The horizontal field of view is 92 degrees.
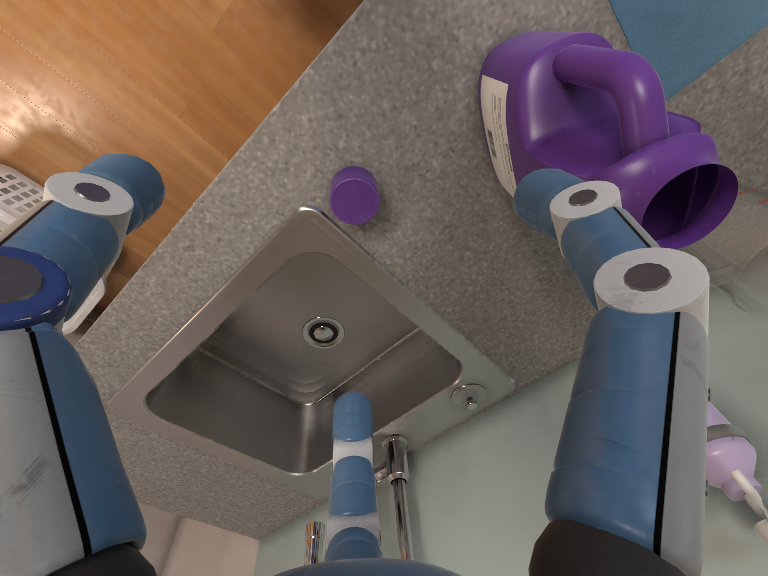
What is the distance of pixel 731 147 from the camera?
455mm

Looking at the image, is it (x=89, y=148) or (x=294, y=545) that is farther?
(x=89, y=148)

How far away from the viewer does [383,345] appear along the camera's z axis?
2.749ft

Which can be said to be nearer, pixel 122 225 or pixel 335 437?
pixel 122 225

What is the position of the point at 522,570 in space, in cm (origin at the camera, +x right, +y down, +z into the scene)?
(19.7, 40.2, 53.0)

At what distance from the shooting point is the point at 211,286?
1.690 feet

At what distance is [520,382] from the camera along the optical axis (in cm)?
68.3

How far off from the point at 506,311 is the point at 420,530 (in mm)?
432

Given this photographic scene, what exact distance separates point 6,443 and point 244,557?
3.994 ft

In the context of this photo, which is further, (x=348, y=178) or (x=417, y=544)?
(x=417, y=544)

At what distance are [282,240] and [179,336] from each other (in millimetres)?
234

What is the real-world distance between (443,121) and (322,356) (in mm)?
586

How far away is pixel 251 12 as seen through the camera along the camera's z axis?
106.5 centimetres

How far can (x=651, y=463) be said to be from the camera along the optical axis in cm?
4.9

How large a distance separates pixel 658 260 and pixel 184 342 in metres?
0.617

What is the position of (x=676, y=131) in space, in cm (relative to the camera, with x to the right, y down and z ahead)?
(18.6, -10.0, 23.7)

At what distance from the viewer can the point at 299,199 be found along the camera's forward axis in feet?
1.486

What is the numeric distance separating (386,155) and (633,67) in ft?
0.855

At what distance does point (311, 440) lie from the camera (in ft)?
2.818

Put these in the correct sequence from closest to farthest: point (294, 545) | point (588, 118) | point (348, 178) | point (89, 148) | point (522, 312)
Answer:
point (588, 118)
point (348, 178)
point (522, 312)
point (294, 545)
point (89, 148)

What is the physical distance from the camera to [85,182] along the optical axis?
8.6 centimetres

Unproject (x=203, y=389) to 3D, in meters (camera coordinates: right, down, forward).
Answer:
(-0.368, 0.207, 0.760)

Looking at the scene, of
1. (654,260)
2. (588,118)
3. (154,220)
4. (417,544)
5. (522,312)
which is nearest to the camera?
(654,260)
